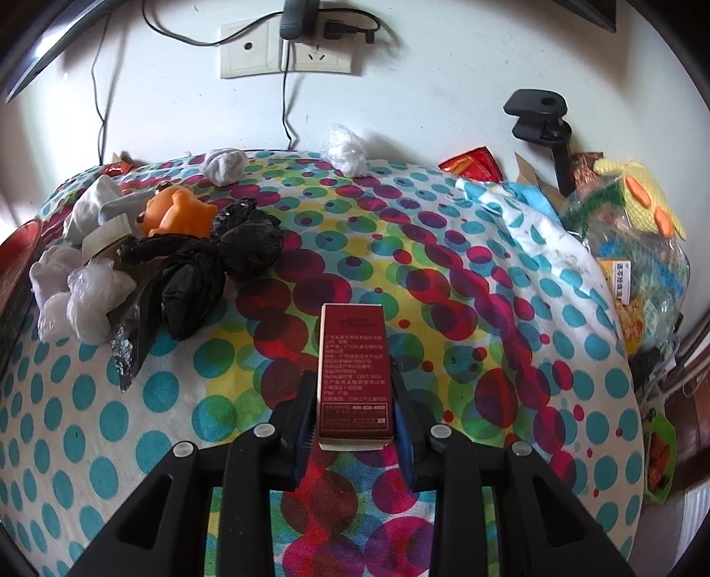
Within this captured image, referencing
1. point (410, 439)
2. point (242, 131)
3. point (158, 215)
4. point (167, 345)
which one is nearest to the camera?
point (410, 439)

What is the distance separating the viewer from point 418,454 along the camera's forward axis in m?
0.07

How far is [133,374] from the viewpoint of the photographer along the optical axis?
0.10 m

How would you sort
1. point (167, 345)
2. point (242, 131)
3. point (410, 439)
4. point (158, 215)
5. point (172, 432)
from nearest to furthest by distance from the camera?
point (410, 439) → point (172, 432) → point (167, 345) → point (158, 215) → point (242, 131)

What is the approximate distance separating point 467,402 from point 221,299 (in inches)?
6.13

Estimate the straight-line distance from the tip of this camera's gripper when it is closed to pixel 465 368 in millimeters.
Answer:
65

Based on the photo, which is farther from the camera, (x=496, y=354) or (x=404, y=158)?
(x=404, y=158)

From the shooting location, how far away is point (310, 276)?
0.18 meters

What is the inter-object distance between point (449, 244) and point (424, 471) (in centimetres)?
19.1

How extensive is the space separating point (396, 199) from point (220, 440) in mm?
250

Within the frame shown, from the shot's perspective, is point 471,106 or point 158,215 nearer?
point 158,215

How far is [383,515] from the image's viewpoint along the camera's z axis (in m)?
0.09

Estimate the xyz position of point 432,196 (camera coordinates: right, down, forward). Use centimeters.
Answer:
(9.0, -12.0, 27.0)

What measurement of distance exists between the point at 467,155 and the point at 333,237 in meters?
0.24

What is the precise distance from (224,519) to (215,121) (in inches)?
16.61

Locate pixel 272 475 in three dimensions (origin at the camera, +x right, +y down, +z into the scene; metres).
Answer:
(-0.021, 0.046, 0.061)

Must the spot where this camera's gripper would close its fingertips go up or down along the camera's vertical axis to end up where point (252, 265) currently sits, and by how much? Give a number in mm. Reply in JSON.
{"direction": "up", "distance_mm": 61}

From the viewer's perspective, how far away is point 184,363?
5.05 inches

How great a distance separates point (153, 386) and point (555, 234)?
342 millimetres

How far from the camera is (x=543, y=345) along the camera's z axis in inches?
6.13

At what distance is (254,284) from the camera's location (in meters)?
0.17

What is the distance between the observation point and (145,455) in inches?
3.63

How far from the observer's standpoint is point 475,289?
0.18 m

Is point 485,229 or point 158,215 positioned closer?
point 158,215

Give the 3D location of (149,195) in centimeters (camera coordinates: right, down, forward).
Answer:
(-18.3, -10.2, 18.3)

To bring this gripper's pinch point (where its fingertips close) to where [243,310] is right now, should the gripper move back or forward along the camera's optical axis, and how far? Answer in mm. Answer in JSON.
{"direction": "forward", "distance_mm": 26}

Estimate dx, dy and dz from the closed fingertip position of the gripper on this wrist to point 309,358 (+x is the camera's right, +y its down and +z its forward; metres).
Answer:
(-0.022, -0.010, 0.010)
